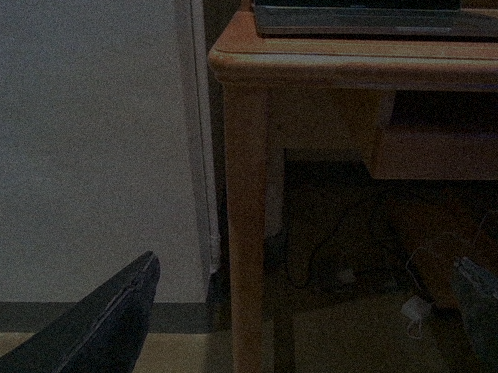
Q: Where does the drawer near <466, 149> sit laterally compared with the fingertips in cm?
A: Roughly 16.1 cm right for the drawer near <466, 149>.
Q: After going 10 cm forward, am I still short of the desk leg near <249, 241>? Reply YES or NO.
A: YES
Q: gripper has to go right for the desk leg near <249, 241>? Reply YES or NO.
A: NO
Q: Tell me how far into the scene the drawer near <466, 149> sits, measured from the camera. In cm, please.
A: 32.0 cm or so.
